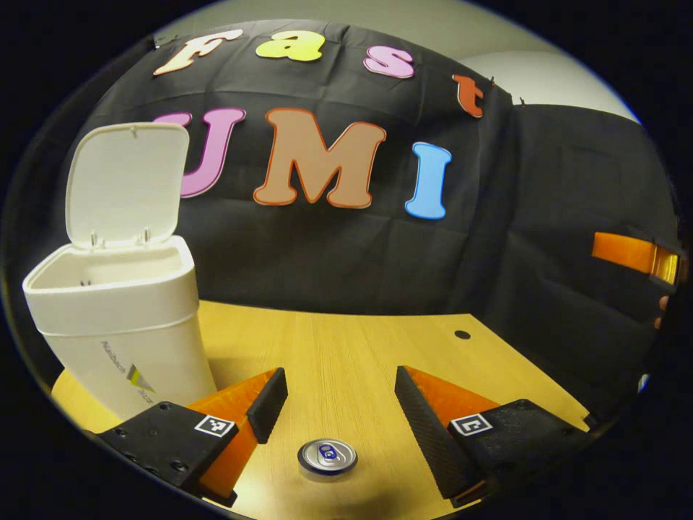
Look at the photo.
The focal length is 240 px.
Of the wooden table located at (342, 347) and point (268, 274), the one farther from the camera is point (268, 274).
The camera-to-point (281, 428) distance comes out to 25 cm.
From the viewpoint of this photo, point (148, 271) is 25 cm away.
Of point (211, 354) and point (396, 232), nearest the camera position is point (211, 354).
